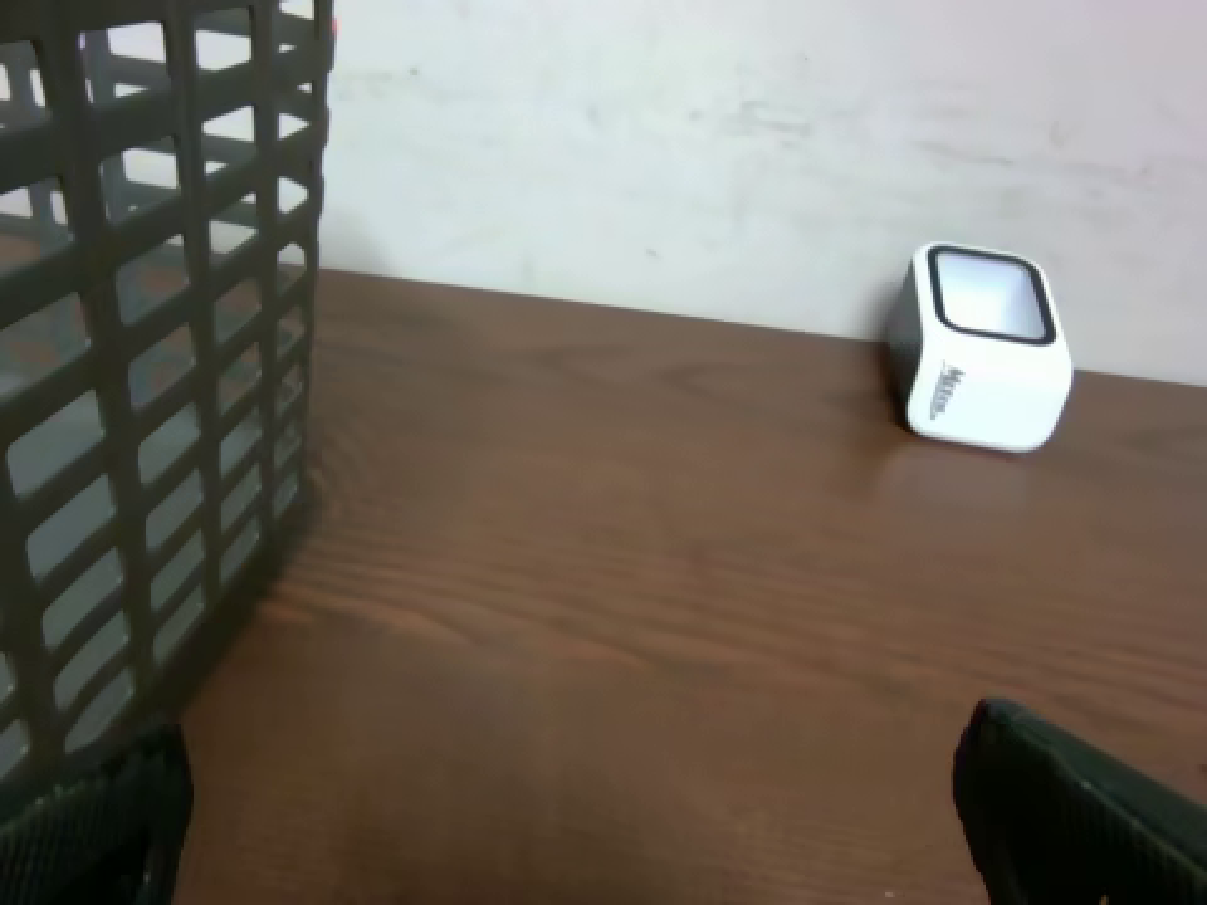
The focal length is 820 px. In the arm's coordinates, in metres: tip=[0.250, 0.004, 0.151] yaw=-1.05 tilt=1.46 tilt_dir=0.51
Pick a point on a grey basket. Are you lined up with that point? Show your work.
Grey basket: at (36, 300)
Going straight down, the gripper lands: below the image
Error right in the image ≈ -0.100 m
Error up in the image ≈ 0.078 m
Image right, in the arm's axes = (cos(yaw), sin(yaw)) = (cos(-1.05), sin(-1.05)) = (0.498, -0.867)
Image up, in the arm's axes = (-sin(yaw), cos(yaw)) = (0.867, 0.498)
Move = error right × image right + error up × image up = -0.100 × (0.498, -0.867) + 0.078 × (0.867, 0.498) = (0.018, 0.126) m
Target = tip + move = (0.250, 0.004) + (0.018, 0.126) = (0.268, 0.130) m
Length of the move = √(0.018² + 0.126²) = 0.127 m
Lined up (within 0.02 m)? 0.127 ≥ 0.02, so no
